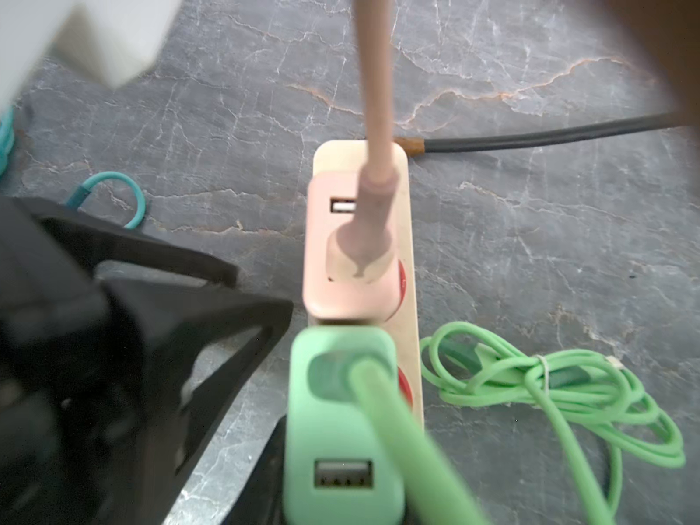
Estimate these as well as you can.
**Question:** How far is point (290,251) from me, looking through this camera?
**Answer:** Roughly 6.3 in.

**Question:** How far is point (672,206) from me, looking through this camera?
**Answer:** Roughly 6.8 in.

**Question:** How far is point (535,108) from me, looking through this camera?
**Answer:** Roughly 7.4 in.

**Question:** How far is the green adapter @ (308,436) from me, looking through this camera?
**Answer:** Roughly 2.5 in.

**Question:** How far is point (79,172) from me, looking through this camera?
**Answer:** Roughly 6.6 in.

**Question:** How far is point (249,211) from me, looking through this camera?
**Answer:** Roughly 6.5 in.

